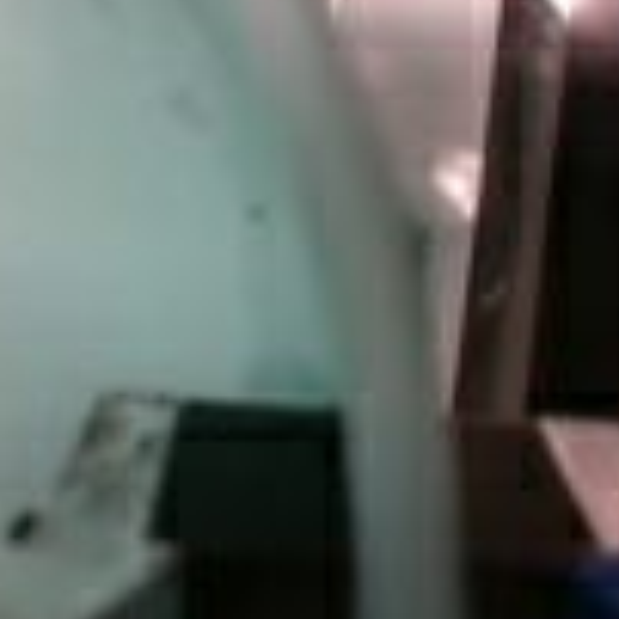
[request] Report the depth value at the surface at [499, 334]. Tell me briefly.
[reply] About 15.2 cm.
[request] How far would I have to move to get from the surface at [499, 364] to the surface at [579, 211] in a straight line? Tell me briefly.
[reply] Somewhere around 2.8 cm.
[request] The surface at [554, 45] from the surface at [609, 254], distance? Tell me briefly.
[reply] Straight line: 3.3 cm.
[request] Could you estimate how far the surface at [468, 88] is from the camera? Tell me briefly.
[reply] 14.5 cm from the camera.
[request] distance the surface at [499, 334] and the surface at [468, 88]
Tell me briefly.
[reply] About 3.9 cm, straight-line.
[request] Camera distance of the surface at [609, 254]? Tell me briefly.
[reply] Around 14.6 cm.
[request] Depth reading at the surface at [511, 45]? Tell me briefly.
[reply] I'd say 14.3 cm.
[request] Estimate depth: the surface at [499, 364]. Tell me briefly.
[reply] 15.3 cm from the camera.
